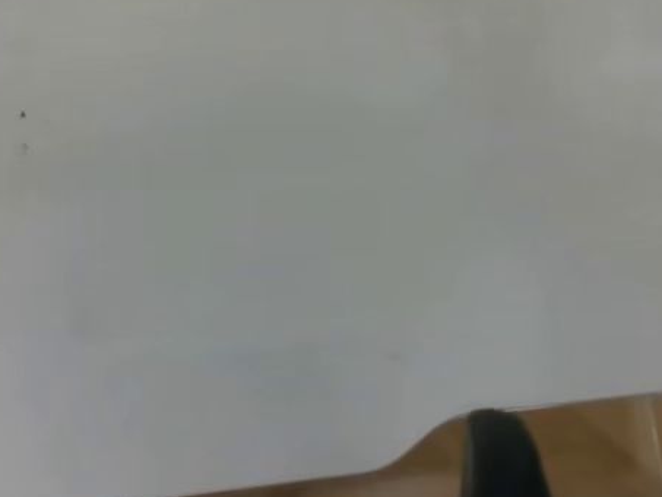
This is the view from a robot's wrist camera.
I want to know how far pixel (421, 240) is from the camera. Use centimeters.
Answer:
52.5 centimeters from the camera.
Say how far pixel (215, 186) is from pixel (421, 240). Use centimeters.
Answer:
It's about 12.7 centimeters.
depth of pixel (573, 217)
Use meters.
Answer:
Pixel (573, 217) sits about 0.530 meters away.
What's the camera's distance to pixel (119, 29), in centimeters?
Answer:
It's 56.2 centimeters away.
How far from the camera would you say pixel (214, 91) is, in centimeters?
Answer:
It's 55.1 centimeters away.
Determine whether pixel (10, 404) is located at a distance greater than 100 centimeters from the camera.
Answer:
no
